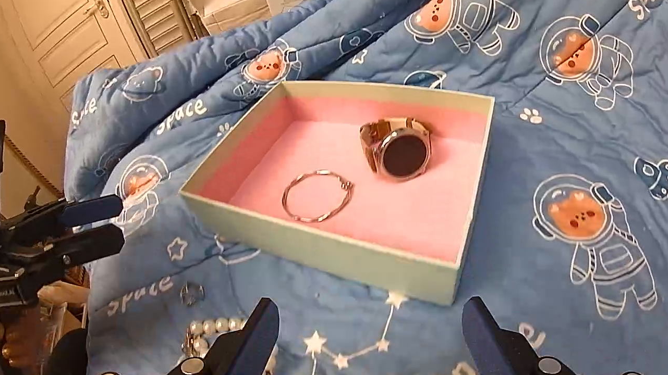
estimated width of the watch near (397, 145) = 4.9 cm.
